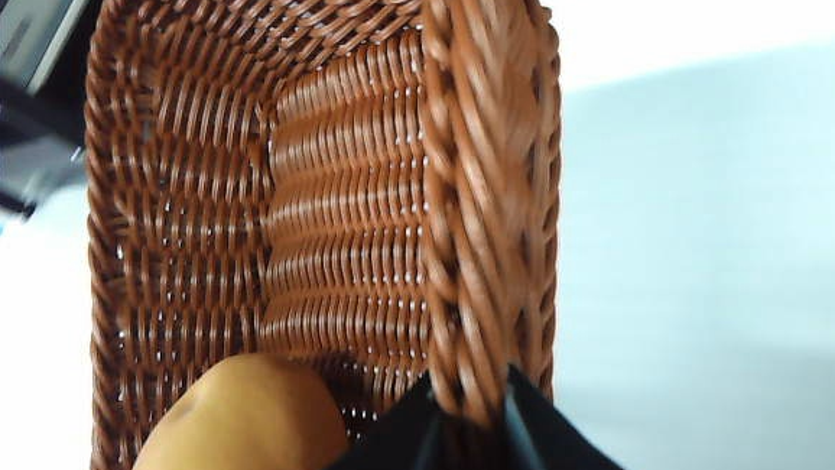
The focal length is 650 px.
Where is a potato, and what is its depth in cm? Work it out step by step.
Location: (237, 434)
Endpoints: (151, 434), (344, 427)
Apparent span = √((344 − 151)² + (434 − 427)²) = 193 px
Real span ≈ 5.4 cm
Distance from the camera = focal length × real span / apparent span = 650 × 5.4 / 193 = 18.2 cm
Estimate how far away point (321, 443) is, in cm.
19.0
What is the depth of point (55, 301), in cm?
67.7
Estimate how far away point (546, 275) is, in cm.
14.7
